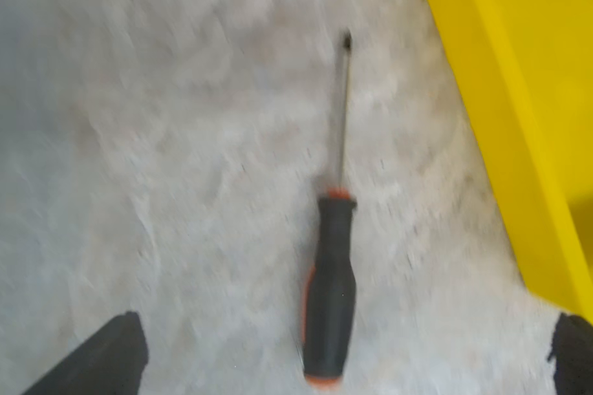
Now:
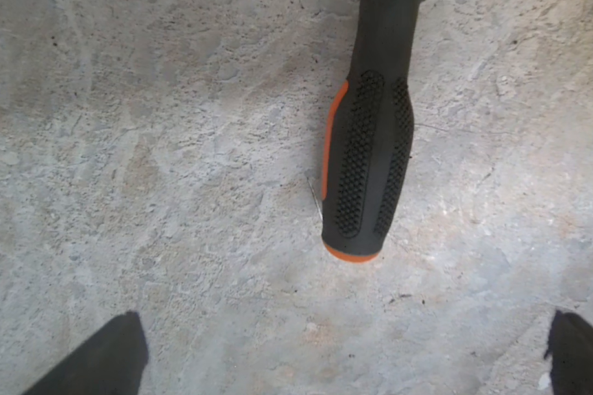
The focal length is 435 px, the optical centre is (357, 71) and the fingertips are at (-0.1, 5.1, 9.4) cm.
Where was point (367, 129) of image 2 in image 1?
[327, 290]
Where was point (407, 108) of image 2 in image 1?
[351, 277]
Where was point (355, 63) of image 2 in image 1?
[318, 251]
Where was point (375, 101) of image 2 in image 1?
[330, 272]
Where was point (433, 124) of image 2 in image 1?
[371, 290]
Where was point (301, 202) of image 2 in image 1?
[288, 353]
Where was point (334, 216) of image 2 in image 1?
[309, 354]
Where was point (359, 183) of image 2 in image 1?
[324, 326]
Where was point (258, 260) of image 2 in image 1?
out of view
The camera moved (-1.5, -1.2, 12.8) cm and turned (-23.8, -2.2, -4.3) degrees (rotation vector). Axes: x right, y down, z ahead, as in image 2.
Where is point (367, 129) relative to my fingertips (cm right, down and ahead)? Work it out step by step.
In image 1: (327, 290)
Lens distortion: small, but non-square pixels can throw off triangulation
Depth by eye ≈ 14.1 cm
Right of the camera = (x − centre x) × depth / focal length = (367 − 357) × 14.1 / 435 = 0.3 cm
Down from the camera = (y − centre y) × depth / focal length = (129 − 71) × 14.1 / 435 = 1.9 cm
Offset = (right, down, depth) − fingertips = (0.3, 1.9, 14.1) − (-0.1, 5.1, 9.4) = (0.4, -3.2, 4.7) cm
If I closed now, would that point be between the fingertips? no
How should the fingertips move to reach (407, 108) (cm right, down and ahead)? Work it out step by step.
In image 1: (351, 277)
Lens distortion: small
Without the rotation = (351, 277) rotated by (23.8, 2.2, 4.3) degrees = (360, 83)
Shift in x = 360 − 407 = -47 px
Pixels from centre = 360 − 357 = 3 px
Depth = (focal length × move right − pixels from centre × move ahead) / shift = (435 × (-1.5) − 3 × 12.8) / (-47) = (-652.5 − 38.4) / (-47) = -690.9 / (-47) = 14.7 cm
Right of the camera = (x − centre x) × depth / focal length = (407 − 357) × 14.7 / 435 = 1.7 cm
Down from the camera = (y − centre y) × depth / focal length = (108 − 71) × 14.7 / 435 = 1.3 cm
Offset = (right, down, depth) − fingertips = (1.7, 1.3, 14.7) − (-0.1, 5.1, 9.4) = (1.8, -3.8, 5.3) cm
If I closed now, would that point be between the fingertips? no
